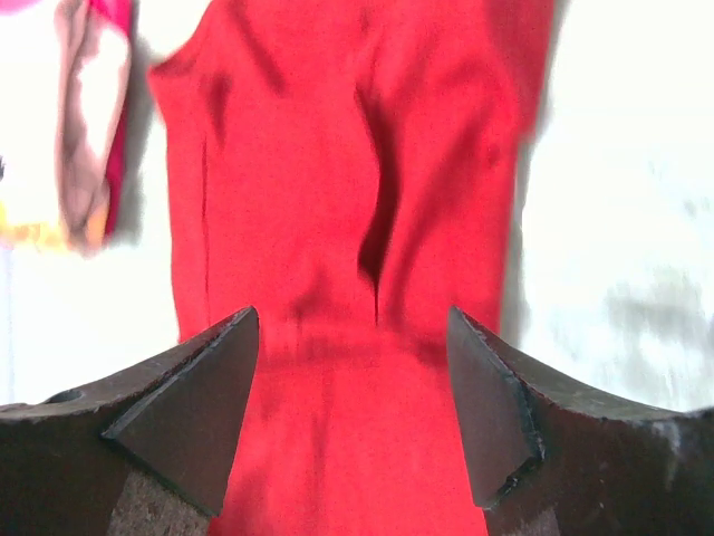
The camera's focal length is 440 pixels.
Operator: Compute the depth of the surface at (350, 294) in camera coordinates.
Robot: 24.9 cm.
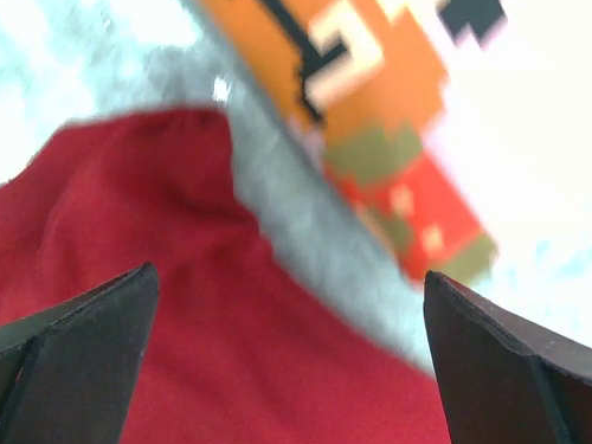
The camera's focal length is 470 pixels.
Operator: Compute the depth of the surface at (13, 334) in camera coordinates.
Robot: 9.1 cm.
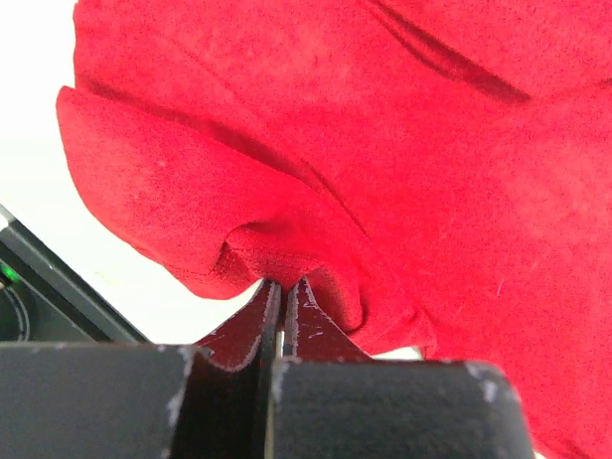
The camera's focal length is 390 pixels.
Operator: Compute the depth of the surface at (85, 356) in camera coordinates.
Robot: 3.3 cm.
